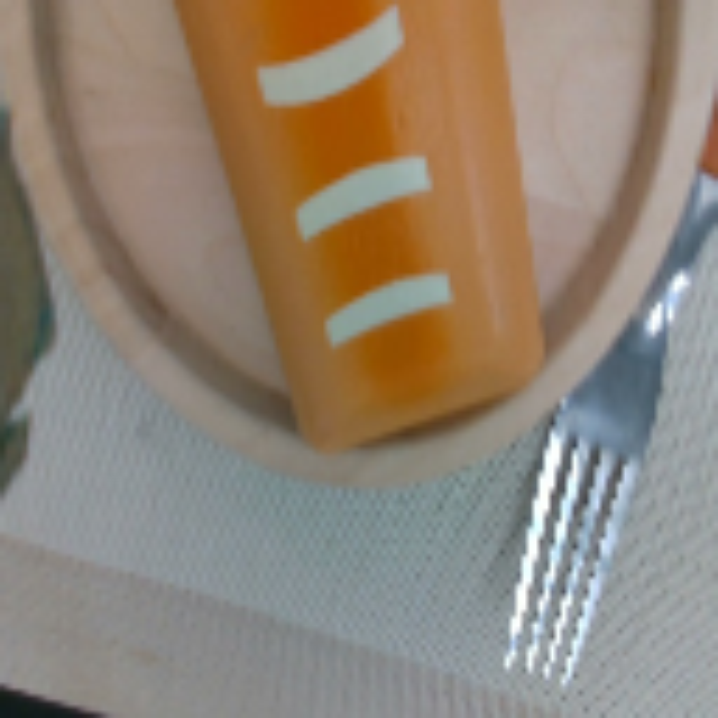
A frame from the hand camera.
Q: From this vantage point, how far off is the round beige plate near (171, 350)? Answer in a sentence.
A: The camera sees the round beige plate near (171, 350) at a depth of 13.4 centimeters.
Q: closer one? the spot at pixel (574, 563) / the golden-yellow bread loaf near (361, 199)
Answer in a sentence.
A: Weighing the spot at pixel (574, 563) against the golden-yellow bread loaf near (361, 199) for camera distance, the nearer is the golden-yellow bread loaf near (361, 199).
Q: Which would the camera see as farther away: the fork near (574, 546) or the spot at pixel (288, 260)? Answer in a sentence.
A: When the fork near (574, 546) and the spot at pixel (288, 260) are compared by camera distance, the farther is the fork near (574, 546).
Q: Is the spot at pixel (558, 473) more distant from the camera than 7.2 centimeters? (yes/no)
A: Yes.
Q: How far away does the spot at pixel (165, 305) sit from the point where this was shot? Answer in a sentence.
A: The estimated depth of the spot at pixel (165, 305) from the camera is 13.6 centimeters.
